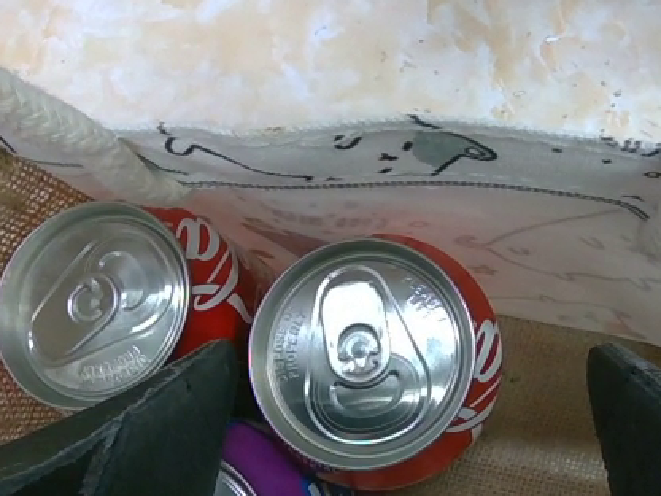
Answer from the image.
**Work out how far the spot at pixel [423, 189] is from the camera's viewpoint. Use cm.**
Maybe 14.0 cm.

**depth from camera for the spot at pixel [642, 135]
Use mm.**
Depth: 252 mm.

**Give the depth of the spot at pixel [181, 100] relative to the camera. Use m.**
Maybe 0.316 m.

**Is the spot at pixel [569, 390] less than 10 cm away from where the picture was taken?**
No

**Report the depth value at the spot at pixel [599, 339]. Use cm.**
Its depth is about 23.2 cm.

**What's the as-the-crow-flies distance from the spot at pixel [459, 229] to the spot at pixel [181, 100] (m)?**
About 0.196 m.

